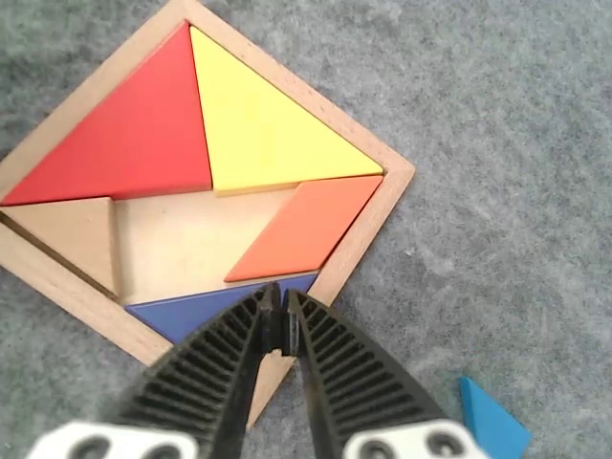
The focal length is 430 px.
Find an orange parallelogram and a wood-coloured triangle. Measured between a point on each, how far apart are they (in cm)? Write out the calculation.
Orange parallelogram: at (301, 230), depth: about 16.5 cm
Wood-coloured triangle: at (73, 234), depth: about 14.6 cm
Difference in the image plane: about 7.6 cm
Depth difference = 16.5 - 14.6 = 1.9 cm
Distance = sqrt(difference in the image plane^2 + depth difference^2) = sqrt(7.6^2 + 1.9^2) = 7.8 cm
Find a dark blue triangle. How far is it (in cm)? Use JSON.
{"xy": [187, 316], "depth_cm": 15.1}
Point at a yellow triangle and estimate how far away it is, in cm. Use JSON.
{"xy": [263, 125], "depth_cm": 17.0}
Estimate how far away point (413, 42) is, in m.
0.21
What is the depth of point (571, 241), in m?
0.20
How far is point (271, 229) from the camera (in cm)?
16.3
